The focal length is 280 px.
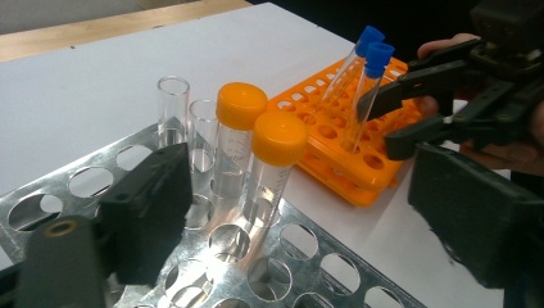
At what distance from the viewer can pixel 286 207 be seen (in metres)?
0.145

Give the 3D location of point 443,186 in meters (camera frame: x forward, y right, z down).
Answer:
(0.079, 0.049, 0.010)

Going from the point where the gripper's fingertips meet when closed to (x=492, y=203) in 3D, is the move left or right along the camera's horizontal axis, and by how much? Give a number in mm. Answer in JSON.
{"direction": "right", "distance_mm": 41}

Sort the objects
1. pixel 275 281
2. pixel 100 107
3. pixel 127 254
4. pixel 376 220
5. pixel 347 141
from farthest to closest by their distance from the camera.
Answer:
1. pixel 100 107
2. pixel 376 220
3. pixel 347 141
4. pixel 275 281
5. pixel 127 254

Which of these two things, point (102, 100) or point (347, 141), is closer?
point (347, 141)

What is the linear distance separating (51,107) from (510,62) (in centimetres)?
37.9

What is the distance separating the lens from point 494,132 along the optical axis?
0.171 m

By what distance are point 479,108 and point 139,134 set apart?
8.33 inches

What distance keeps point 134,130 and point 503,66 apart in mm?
301

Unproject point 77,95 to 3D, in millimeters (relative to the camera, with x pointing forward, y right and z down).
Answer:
(276, -193, -58)

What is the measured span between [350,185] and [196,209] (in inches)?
5.59

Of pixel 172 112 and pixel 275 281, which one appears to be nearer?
pixel 275 281

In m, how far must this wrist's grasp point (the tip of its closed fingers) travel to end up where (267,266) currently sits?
0.045

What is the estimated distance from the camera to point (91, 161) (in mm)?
140

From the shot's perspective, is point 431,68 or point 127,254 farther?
point 431,68

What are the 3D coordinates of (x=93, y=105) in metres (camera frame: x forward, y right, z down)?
(0.269, -0.173, -0.046)

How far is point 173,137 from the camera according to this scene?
15.3 centimetres

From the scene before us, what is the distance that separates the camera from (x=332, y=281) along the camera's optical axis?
12.2cm

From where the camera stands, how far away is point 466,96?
0.797ft

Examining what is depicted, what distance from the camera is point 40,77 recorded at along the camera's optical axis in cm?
28.3

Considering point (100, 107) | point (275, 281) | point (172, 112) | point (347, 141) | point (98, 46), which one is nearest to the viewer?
point (275, 281)

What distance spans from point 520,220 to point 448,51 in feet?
0.723

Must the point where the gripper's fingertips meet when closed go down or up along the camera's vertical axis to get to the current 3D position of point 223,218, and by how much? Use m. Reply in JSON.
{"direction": "down", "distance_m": 0.025}

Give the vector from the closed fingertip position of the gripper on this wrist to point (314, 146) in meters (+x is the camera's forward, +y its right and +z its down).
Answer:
(0.112, 0.025, -0.012)

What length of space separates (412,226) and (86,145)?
292 millimetres

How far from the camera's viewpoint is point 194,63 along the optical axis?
1.183 feet

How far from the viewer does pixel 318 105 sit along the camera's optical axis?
0.263m
